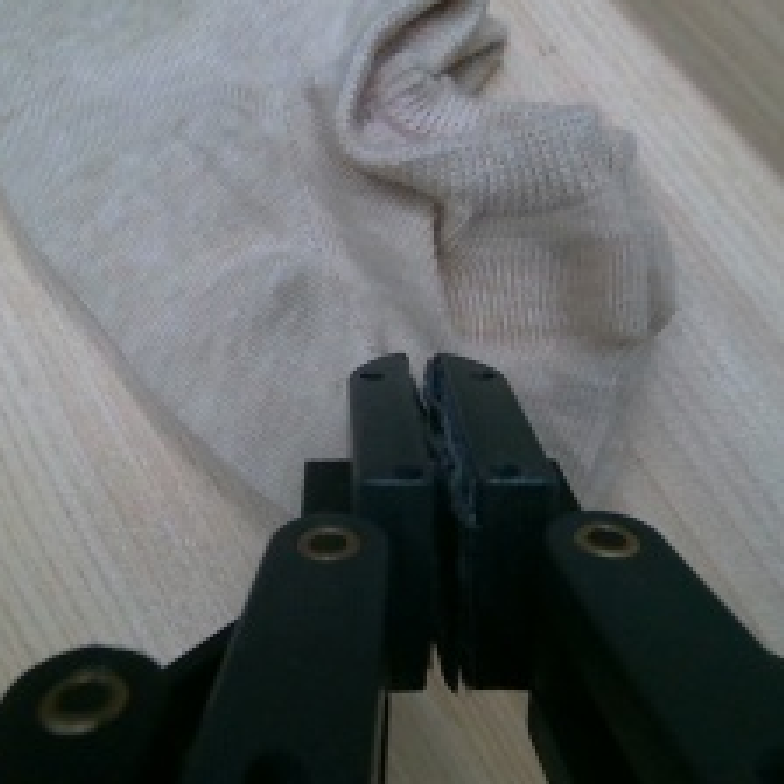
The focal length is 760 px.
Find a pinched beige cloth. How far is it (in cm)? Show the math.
Position in the image: (302, 215)
Endpoints: (22, 227), (656, 227)
Apparent span = 656 − 22 = 634 px
Actual span ≈ 10.7 cm
Distance from the camera = focal length × actual span / apparent span = 760 × 10.7 / 634 = 12.8 cm
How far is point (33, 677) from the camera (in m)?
0.06
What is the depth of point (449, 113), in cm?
12.2
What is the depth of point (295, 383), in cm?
12.4
